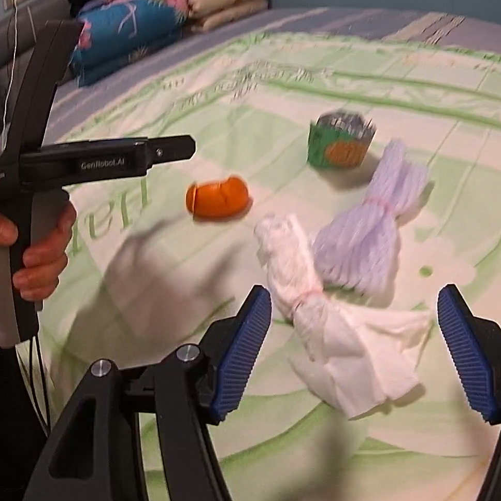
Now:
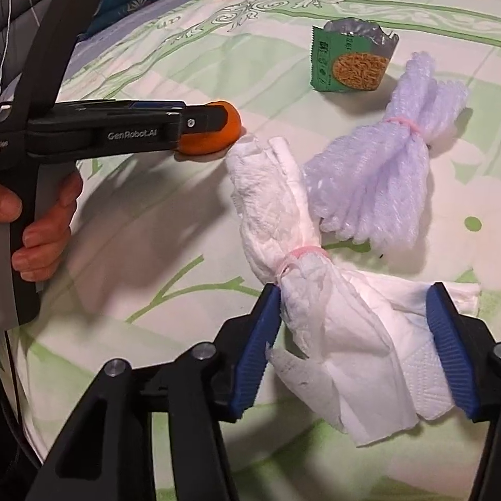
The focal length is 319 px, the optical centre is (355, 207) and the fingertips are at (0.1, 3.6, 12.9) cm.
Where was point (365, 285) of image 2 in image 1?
[349, 313]
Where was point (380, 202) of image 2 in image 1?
[363, 263]
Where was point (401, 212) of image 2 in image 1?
[377, 269]
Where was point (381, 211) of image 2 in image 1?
[364, 268]
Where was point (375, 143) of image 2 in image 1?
[361, 221]
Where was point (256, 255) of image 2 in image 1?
[279, 296]
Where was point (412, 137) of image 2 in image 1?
[386, 214]
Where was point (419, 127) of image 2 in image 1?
[391, 205]
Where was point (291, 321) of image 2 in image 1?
[303, 337]
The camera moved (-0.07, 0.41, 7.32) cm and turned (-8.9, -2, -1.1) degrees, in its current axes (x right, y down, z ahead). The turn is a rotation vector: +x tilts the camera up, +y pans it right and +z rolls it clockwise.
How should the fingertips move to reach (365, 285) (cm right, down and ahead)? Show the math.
Same point in image 1: (349, 313)
Lens distortion: too large to triangulate
Depth ≈ 12.2 cm
Right of the camera = (x - centre x) × depth / focal length = (365 - 355) × 12.2 / 319 = 0.4 cm
Down from the camera = (y - centre y) × depth / focal length = (285 - 207) × 12.2 / 319 = 3.0 cm
From the fingertips = (right, down, depth) - fingertips = (0.4, 3.0, 12.2) - (0.1, 3.6, 12.9) = (0.3, -0.6, -0.7) cm
Between the fingers? yes
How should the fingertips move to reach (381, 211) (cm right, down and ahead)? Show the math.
Same point in image 1: (364, 268)
Lens distortion: small
With the camera's turn undone = (364, 268) rotated by (8.9, 2, 1.1) degrees = (374, 218)
Disparity in x = 374 - 381 = -7 px, too small to triangulate
Depth ≈ 14.3 cm
Right of the camera = (x - centre x) × depth / focal length = (381 - 355) × 14.3 / 319 = 1.2 cm
Down from the camera = (y - centre y) × depth / focal length = (211 - 207) × 14.3 / 319 = 0.2 cm
From the fingertips = (right, down, depth) - fingertips = (1.2, 0.2, 14.3) - (0.1, 3.6, 12.9) = (1.1, -3.4, 1.4) cm
Between the fingers? no
